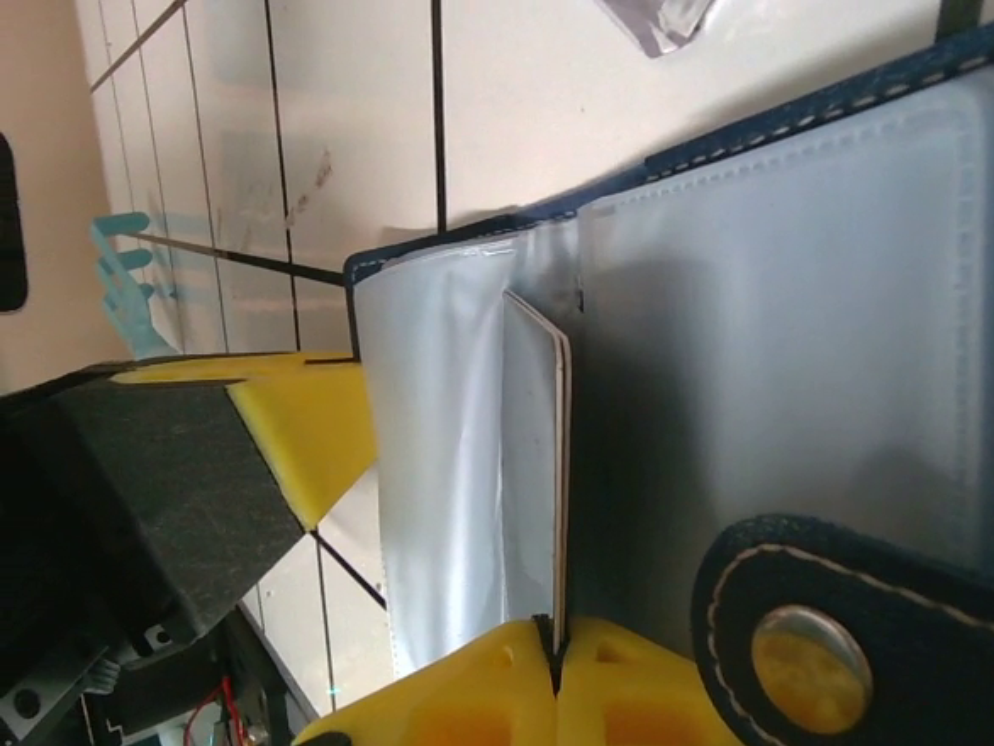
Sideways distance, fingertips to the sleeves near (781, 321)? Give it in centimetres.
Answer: From here, 2.5 centimetres to the right.
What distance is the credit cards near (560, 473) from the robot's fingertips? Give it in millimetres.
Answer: The gap is 32 millimetres.
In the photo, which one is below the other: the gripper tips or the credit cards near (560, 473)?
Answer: In the photo, the gripper tips are below the credit cards near (560, 473).
